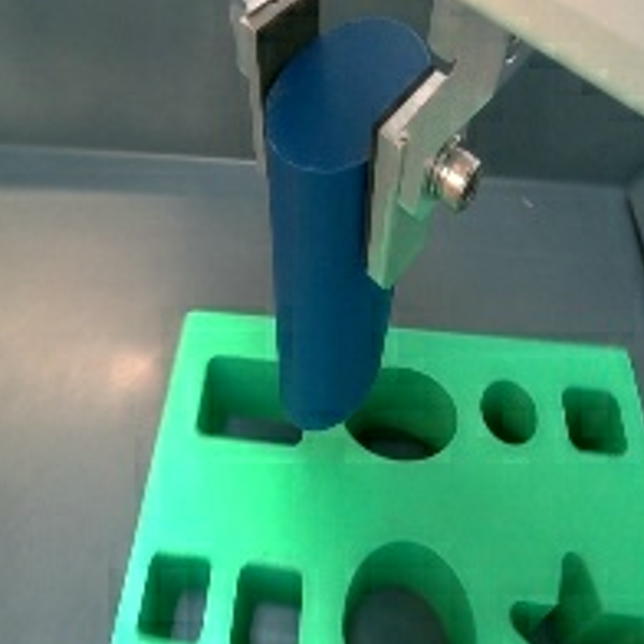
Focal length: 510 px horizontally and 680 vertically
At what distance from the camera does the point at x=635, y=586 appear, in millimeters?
212 mm, roughly.
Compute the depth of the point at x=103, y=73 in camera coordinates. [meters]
Maybe 0.369 m.
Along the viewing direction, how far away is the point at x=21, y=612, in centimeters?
Depth: 25.3 cm.
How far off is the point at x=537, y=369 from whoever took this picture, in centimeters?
Depth: 25.8 cm.
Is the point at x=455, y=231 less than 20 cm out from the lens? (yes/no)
no
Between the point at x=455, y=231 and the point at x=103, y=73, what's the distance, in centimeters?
I get 27.1 cm.
